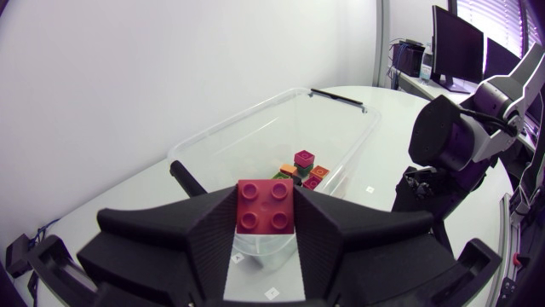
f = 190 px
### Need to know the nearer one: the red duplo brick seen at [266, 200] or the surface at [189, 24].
red duplo brick seen at [266, 200]

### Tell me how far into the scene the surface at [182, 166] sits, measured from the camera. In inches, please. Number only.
7.8

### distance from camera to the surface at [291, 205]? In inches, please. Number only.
3.9

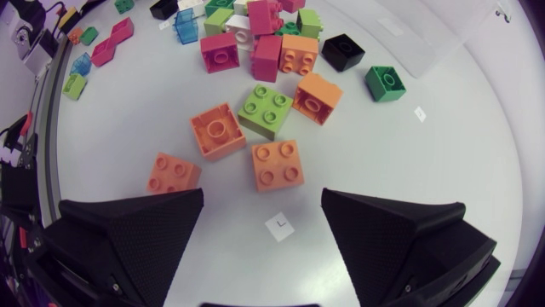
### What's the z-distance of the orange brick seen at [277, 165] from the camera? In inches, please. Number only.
5.0

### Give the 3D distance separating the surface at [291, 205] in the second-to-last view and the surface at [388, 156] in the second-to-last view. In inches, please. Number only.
18.0

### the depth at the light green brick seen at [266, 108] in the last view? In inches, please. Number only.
5.5

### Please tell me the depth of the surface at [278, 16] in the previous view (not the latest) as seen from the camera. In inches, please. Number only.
23.4

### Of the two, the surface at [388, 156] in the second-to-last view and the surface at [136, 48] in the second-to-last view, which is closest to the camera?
surface at [136, 48] in the second-to-last view

